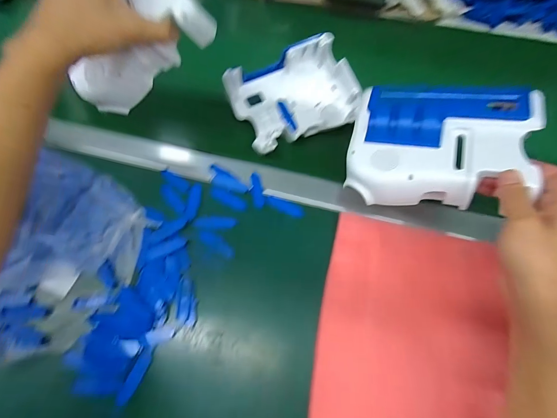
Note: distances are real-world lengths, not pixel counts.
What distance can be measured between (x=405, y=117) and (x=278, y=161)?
0.662 ft

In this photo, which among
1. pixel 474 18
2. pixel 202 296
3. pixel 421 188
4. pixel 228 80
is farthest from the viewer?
pixel 474 18

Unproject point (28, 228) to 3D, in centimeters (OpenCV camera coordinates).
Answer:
(-32.6, 2.6, 39.0)

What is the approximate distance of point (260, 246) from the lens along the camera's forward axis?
1.286ft

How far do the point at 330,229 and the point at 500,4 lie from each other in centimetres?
56.2

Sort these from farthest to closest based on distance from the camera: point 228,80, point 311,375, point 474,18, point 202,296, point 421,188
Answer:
1. point 474,18
2. point 228,80
3. point 202,296
4. point 311,375
5. point 421,188

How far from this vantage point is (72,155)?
0.422 metres

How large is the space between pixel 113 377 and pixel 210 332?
0.113 m

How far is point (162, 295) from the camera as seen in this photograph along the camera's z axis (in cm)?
36.7

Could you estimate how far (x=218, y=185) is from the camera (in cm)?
43.2

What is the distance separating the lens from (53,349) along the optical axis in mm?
355

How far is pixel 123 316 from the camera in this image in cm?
36.1

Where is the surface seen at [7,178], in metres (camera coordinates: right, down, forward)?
(-0.213, -0.024, 0.235)

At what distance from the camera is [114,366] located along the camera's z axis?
1.110 feet

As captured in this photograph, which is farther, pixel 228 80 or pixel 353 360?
pixel 228 80

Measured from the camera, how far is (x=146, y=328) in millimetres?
353

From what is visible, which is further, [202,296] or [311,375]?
[202,296]

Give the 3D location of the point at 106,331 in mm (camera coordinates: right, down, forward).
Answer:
(-203, 145, 354)

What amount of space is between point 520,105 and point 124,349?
49.4cm

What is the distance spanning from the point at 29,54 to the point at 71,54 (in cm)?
2.9

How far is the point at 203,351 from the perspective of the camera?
0.349 meters

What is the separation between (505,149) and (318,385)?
1.011 ft

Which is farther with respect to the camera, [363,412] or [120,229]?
[120,229]
